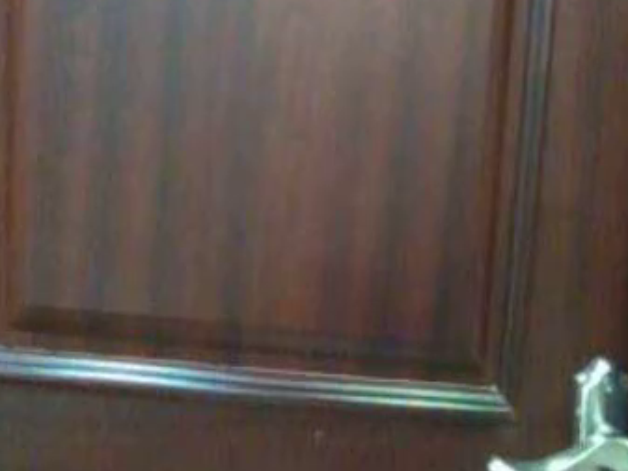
point (381, 6) depth estimate:
48.0 cm.
distance from camera to point (530, 168):
47.9 cm.
measured depth of point (466, 58):
47.9 cm.
point (429, 97) camera range:
48.1 cm.
point (606, 233) camera distance:
47.7 cm.
